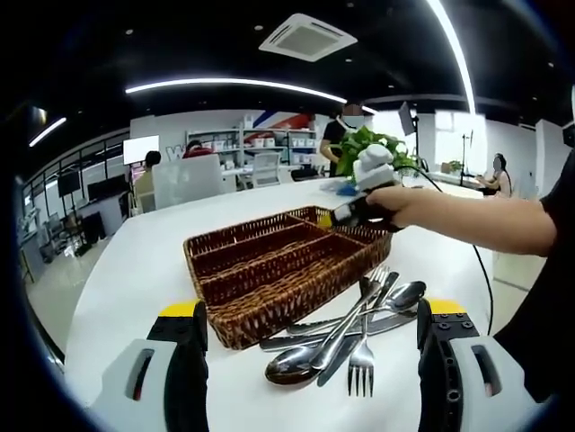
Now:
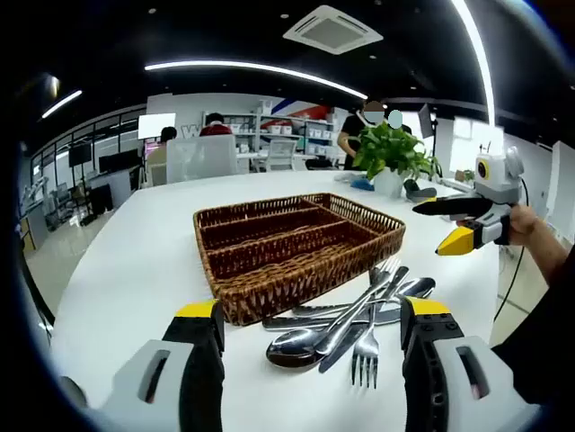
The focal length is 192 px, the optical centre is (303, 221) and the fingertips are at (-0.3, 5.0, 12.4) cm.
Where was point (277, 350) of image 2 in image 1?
[276, 369]
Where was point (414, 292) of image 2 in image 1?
[405, 298]
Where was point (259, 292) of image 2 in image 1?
[252, 317]
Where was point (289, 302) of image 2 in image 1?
[283, 322]
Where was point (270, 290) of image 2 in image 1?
[263, 313]
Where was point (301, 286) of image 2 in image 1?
[292, 306]
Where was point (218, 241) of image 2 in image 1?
[210, 268]
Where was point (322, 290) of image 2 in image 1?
[314, 306]
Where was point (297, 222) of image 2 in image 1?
[285, 240]
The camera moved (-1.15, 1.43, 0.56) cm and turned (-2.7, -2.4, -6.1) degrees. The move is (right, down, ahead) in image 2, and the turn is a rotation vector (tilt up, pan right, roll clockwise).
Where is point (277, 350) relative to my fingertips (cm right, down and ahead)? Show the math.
Same point in image 1: (276, 369)
Lens distortion: too large to triangulate
Depth by eye ≈ 13.2 cm
Right of the camera ≈ -2.2 cm
Down from the camera ≈ 10.6 cm
Offset = (right, down, depth) - fingertips = (-2.2, 10.6, 13.2) - (-0.3, 5.0, 12.4) = (-1.9, 5.6, 0.8) cm
Between the fingers? no
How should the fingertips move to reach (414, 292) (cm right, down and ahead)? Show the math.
Same point in image 1: (405, 298)
Lens distortion: too large to triangulate
Depth by eye ≈ 20.8 cm
Right of the camera ≈ 14.5 cm
Down from the camera ≈ 9.3 cm
Offset = (right, down, depth) - fingertips = (14.5, 9.3, 20.8) - (-0.3, 5.0, 12.4) = (14.8, 4.3, 8.4) cm
Between the fingers? no
